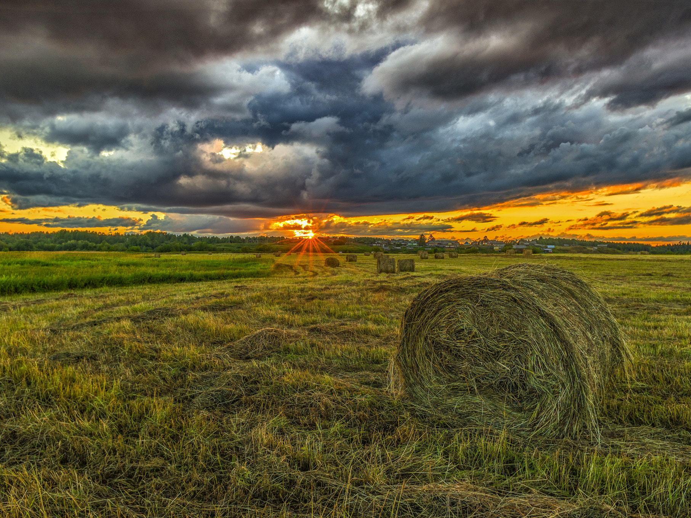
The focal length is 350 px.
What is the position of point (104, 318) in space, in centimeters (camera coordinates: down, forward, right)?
(180, 1040, -718)

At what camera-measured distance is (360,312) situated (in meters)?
10.7

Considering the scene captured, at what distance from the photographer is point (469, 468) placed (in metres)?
3.37

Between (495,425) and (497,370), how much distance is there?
2.71ft

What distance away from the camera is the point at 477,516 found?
2.62m

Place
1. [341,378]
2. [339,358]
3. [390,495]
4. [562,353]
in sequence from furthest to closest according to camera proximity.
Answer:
1. [339,358]
2. [341,378]
3. [562,353]
4. [390,495]

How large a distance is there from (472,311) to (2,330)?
10.9 m

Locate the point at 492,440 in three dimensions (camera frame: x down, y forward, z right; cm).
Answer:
(205, 390, 165)

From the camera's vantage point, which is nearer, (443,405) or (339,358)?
(443,405)

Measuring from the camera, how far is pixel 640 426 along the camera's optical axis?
4.11 meters

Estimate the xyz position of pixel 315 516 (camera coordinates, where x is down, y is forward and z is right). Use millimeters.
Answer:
(1998, 2687, -228)

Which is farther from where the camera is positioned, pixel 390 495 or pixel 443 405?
pixel 443 405

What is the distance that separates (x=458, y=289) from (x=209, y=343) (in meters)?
5.52

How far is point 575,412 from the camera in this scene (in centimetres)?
422

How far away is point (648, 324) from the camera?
884cm

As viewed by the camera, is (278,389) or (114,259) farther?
(114,259)

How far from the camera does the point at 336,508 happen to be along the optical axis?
8.90ft

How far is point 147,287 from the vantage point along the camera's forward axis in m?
19.2

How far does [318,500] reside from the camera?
2863 mm

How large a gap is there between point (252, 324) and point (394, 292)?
24.1 ft

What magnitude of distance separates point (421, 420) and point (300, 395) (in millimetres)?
1622

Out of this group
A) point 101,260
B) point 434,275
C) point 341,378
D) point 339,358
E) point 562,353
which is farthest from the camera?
point 101,260

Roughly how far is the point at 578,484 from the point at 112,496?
4096 mm
